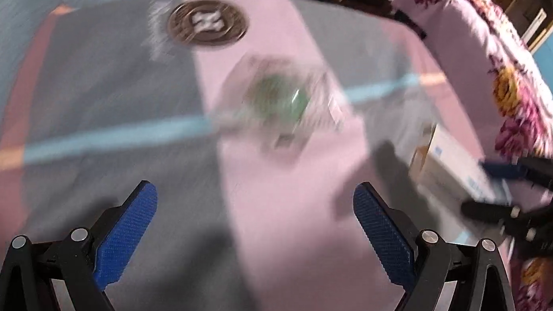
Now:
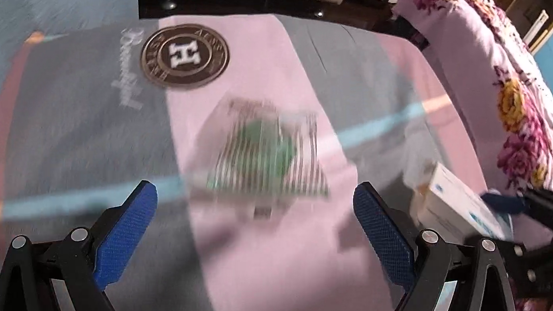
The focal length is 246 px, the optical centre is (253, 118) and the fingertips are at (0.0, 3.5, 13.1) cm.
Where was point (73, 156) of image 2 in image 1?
[104, 101]
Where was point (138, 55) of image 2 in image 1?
[165, 21]
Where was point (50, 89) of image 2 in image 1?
[80, 48]
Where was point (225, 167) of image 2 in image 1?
[248, 109]
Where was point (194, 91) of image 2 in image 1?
[217, 51]
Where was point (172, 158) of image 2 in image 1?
[201, 100]
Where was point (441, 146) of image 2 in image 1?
[439, 114]
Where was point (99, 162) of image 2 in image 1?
[131, 104]
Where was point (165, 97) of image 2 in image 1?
[191, 55]
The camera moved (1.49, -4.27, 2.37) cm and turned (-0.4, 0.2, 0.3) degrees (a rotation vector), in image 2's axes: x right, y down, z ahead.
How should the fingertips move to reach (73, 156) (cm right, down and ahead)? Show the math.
Same point in image 1: (104, 101)
Lens distortion: too large to triangulate
Estimated depth ≈ 14.5 cm
Right of the camera ≈ -13.4 cm
Down from the camera ≈ 2.9 cm
From the fingertips = (right, down, depth) − fingertips = (-13.4, 2.9, 14.5) − (0.0, 3.5, 13.1) = (-13.4, -0.6, 1.4) cm
Between the fingers? no
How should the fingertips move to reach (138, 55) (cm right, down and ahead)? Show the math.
Same point in image 1: (165, 21)
Lens distortion: too large to triangulate
Estimated depth ≈ 20.2 cm
Right of the camera ≈ -10.5 cm
Down from the camera ≈ -5.7 cm
From the fingertips = (right, down, depth) − fingertips = (-10.5, -5.7, 20.2) − (0.0, 3.5, 13.1) = (-10.5, -9.2, 7.1) cm
Between the fingers? no
